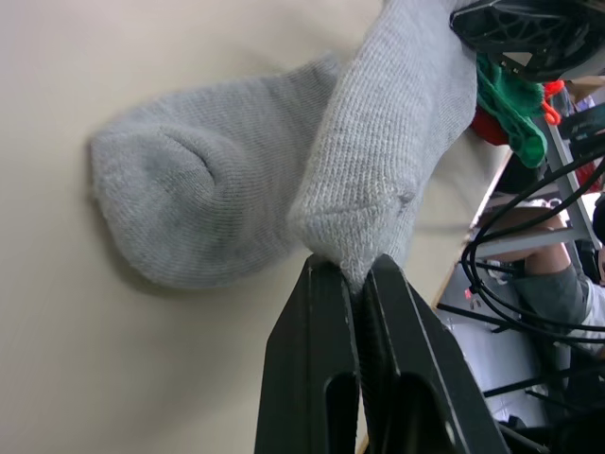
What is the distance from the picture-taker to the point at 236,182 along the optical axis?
0.13m

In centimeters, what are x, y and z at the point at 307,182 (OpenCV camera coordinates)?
(0.1, -0.9, 7.8)

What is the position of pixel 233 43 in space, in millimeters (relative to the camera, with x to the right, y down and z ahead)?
(-29, -78, 159)

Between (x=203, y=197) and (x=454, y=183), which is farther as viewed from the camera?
(x=454, y=183)

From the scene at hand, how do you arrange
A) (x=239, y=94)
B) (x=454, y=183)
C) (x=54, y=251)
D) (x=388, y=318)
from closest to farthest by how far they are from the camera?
(x=388, y=318), (x=54, y=251), (x=239, y=94), (x=454, y=183)

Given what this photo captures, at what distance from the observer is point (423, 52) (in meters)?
0.13

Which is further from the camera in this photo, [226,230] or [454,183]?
[454,183]

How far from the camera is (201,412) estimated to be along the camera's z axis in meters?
0.11

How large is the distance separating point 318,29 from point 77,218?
16.3cm

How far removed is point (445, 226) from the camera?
26.4 centimetres

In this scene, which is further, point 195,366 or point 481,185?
point 481,185

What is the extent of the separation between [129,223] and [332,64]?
13.0 cm

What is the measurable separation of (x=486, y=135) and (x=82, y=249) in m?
0.34

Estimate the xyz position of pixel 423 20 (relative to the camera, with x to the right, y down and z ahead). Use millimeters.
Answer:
(46, -78, 140)

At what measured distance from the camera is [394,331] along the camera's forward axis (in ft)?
0.21

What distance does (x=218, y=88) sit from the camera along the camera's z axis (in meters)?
0.14

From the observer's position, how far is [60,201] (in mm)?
98

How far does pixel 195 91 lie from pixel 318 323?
10.3 centimetres

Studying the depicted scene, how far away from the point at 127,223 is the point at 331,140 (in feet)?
0.21

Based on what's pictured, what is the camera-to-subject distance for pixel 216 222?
0.399 feet

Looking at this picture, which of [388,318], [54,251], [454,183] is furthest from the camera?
[454,183]

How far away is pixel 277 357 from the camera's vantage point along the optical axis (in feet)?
0.20

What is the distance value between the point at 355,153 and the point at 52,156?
0.08m
